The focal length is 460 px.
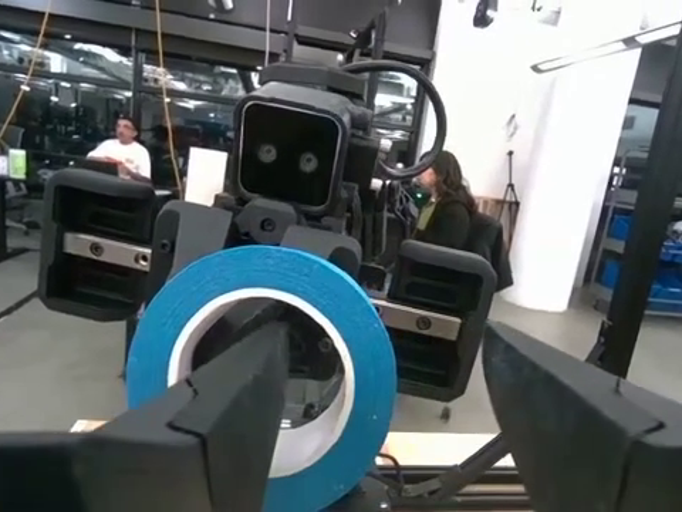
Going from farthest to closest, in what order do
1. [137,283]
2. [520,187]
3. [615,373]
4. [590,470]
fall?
[520,187] → [615,373] → [137,283] → [590,470]

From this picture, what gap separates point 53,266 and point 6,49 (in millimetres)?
5537

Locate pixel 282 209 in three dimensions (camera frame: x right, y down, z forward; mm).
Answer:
(-24, -19, 190)

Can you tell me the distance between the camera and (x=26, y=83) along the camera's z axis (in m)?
4.421

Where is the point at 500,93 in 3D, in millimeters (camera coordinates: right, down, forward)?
(1688, -1720, 4838)

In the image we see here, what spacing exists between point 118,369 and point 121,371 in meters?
0.029

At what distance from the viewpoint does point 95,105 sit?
4.526 m

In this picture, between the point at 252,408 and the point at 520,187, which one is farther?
the point at 520,187

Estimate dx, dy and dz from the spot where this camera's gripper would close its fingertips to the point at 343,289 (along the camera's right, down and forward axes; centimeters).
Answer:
(-1.1, -1.2, 0.2)

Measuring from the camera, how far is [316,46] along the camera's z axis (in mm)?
4857

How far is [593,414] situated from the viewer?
6.6 cm

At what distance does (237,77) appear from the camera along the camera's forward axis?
15.619 feet

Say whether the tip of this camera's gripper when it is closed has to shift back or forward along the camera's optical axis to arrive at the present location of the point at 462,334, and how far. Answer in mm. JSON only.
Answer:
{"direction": "forward", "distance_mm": 75}

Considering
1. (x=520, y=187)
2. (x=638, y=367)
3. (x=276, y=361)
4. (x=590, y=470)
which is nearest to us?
(x=590, y=470)

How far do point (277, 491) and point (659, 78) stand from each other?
6.000 meters

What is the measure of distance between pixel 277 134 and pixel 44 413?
7.889 ft

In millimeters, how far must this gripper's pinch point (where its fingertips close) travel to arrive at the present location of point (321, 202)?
99

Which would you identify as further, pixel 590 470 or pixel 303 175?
pixel 303 175

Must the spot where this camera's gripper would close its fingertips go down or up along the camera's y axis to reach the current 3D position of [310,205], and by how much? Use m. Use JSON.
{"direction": "up", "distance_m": 0.042}

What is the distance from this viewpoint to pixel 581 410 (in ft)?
0.225

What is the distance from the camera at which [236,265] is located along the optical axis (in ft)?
0.368

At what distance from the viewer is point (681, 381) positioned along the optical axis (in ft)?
11.007

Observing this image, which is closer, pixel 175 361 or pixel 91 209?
pixel 175 361

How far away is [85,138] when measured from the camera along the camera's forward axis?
4543 millimetres

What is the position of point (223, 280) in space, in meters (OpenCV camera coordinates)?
(-0.029, 0.006, 0.113)

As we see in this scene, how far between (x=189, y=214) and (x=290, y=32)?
5.013 metres

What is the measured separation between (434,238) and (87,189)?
2.252 metres
